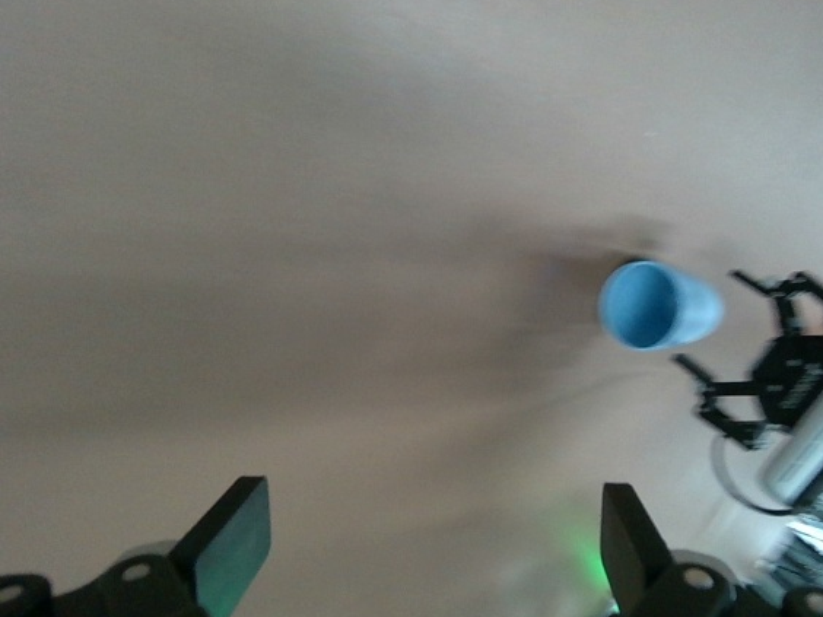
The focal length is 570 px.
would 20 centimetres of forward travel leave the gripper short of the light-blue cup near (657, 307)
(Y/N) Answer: Y.
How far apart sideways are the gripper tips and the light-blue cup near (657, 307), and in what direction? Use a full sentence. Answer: The left/right gap between the gripper fingers and the light-blue cup near (657, 307) measures 18.6 centimetres right.
